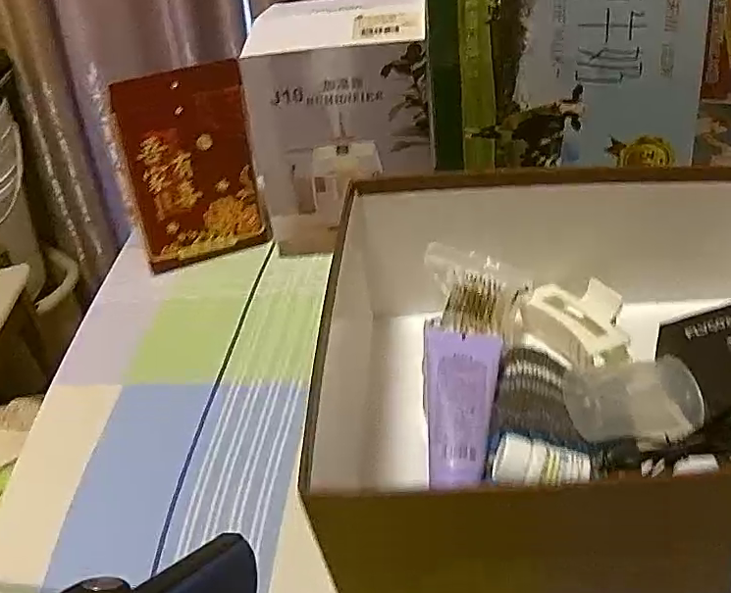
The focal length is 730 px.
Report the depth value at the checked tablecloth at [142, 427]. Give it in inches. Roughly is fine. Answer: 19 inches
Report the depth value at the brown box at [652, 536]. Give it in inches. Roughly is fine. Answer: 11 inches
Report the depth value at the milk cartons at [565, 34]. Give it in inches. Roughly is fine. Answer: 19 inches
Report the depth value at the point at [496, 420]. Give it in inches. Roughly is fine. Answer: 16 inches
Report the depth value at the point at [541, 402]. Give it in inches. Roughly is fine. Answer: 16 inches
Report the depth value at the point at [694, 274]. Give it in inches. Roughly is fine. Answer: 19 inches
